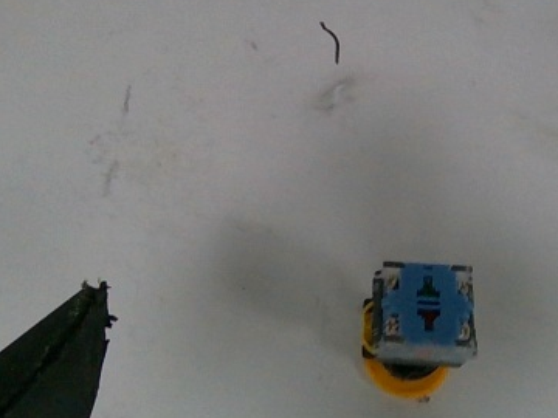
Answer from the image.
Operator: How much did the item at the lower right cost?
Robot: I can't tell its price from the photo.
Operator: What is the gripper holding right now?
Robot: It doesn't appear to be holding anything.
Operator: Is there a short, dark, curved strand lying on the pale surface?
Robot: Yes, near the top.
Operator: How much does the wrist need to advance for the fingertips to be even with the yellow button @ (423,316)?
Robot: About 0.079 meters.
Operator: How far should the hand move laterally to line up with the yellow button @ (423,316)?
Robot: Close to 0.035 meters to the right.
